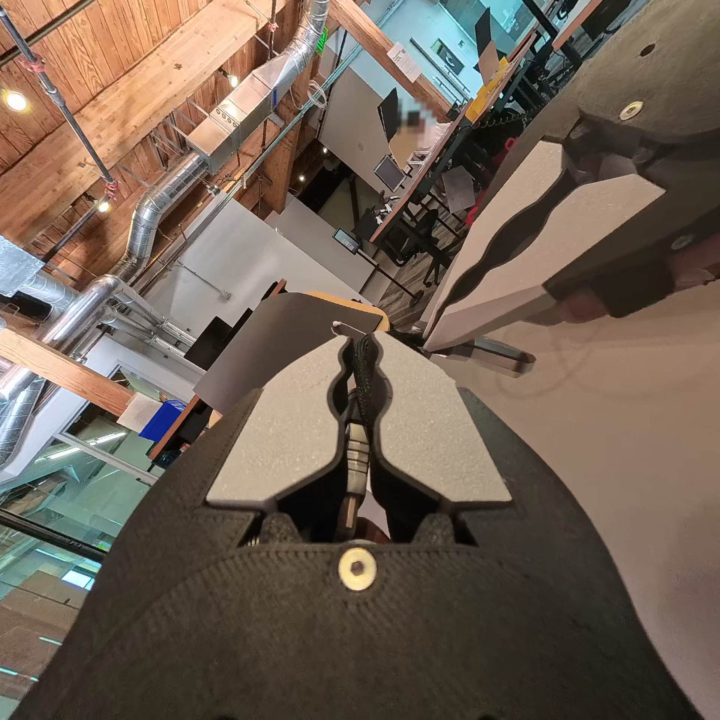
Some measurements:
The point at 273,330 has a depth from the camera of 0.6 metres.
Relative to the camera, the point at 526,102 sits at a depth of 3.3 metres.
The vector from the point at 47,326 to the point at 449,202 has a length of 4.1 metres.
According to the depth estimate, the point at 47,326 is 2.5 metres from the camera.
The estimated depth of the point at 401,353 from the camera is 0.1 metres.
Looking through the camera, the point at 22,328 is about 2.7 metres away.
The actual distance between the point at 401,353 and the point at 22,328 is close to 3.9 metres.
